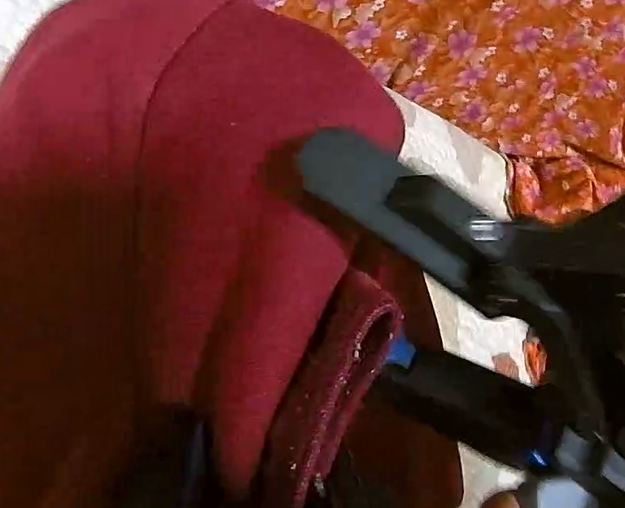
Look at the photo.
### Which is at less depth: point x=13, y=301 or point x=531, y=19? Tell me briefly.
Pretty sure it's point x=13, y=301.

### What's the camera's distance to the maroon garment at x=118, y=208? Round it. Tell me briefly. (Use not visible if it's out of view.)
Around 0.12 meters.

